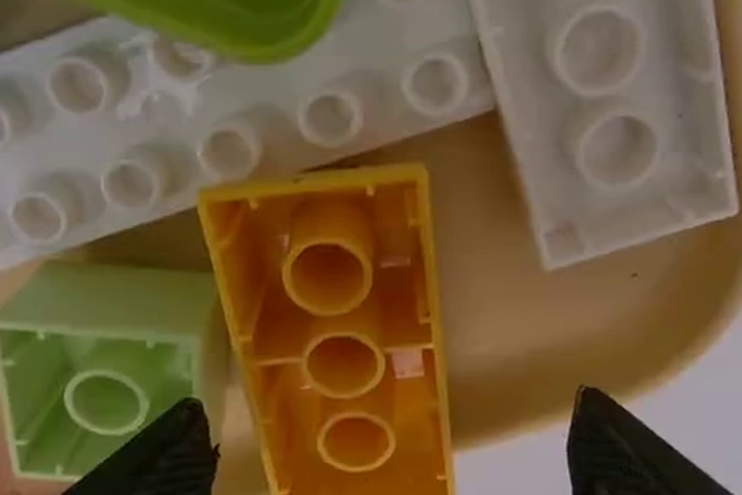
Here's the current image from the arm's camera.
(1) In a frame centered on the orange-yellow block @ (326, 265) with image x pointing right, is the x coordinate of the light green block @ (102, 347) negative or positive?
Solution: Negative
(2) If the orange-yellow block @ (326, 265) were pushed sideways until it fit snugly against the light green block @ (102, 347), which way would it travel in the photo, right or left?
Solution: Left
